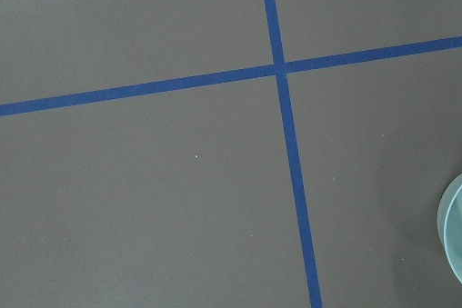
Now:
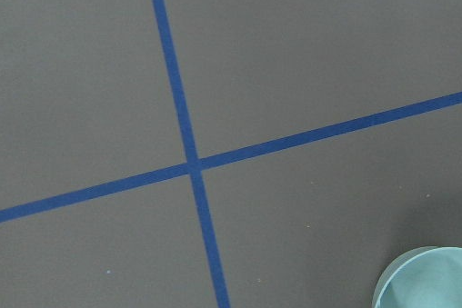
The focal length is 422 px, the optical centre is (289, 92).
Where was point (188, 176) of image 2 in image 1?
[274, 77]
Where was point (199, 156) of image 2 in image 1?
[285, 60]
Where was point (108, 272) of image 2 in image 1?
[194, 157]
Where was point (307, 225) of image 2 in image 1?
[381, 134]
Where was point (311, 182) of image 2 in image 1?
[388, 94]
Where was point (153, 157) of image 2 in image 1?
[243, 56]
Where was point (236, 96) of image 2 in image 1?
[324, 7]
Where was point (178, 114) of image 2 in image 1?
[269, 19]
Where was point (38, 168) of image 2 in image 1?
[136, 56]
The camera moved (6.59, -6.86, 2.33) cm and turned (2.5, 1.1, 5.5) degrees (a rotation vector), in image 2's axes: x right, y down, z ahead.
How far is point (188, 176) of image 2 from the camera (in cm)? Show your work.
Match in image 1: (274, 77)
Lens distortion: small
Corrected for the turn = (274, 77) rotated by (-2.5, -1.1, -5.5) degrees = (265, 97)
Disparity in y = 97 - 176 = -79 px
Pixels from centre = 97 - 92 = 5 px
Depth = (focal length * move down - pixels from centre * move ahead) / disparity = (422 * (-6.86) - 5 * 2.33) / (-79) = (-2894.92 - 11.65) / (-79) = -2906.57 / (-79) = 36.8 cm
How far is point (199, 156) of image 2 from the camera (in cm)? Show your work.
Match in image 1: (285, 60)
Lens distortion: small
Corrected for the turn = (285, 60) rotated by (-2.5, -1.1, -5.5) degrees = (275, 79)
Disparity in y = 79 - 156 = -77 px
Pixels from centre = 79 - 92 = -13 px
Depth = (focal length * move down - pixels from centre * move ahead) / disparity = (422 * (-6.86) - (-13) * 2.33) / (-77) = (-2894.92 - (-30.29)) / (-77) = -2864.63 / (-77) = 37.2 cm
